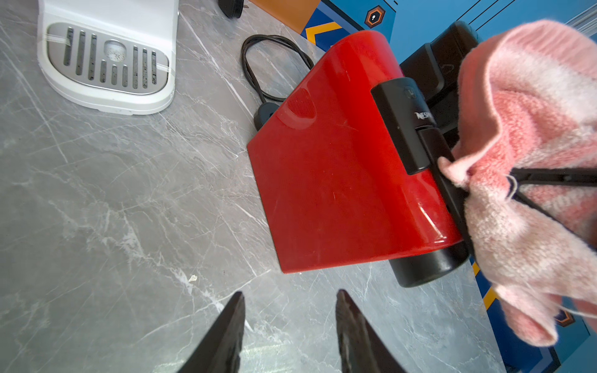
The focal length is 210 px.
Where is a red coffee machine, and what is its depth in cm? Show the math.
Pixel: (359, 198)
Edges: (322, 57), (380, 259)
Size in pixels = √((380 − 322)² + (259 − 57)²) = 210 px
True size ≈ 17.7 cm
Depth = focal length × true size ÷ size in pixels = 210 × 17.7 ÷ 210 = 17.7 cm
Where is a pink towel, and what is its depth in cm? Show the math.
Pixel: (527, 79)
Edges: (518, 27), (518, 335)
Size in pixels = 335 − 27 = 308 px
True size ≈ 17.7 cm
Depth = focal length × true size ÷ size in pixels = 210 × 17.7 ÷ 308 = 12.1 cm
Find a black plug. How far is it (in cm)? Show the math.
Pixel: (268, 108)
Edges: (254, 124), (273, 102)
Size in pixels = √((273 − 254)² + (124 − 102)²) = 29 px
True size ≈ 4.8 cm
Depth = focal length × true size ÷ size in pixels = 210 × 4.8 ÷ 29 = 34.8 cm
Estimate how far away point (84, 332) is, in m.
0.166
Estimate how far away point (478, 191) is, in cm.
13.5
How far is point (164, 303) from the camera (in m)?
0.198
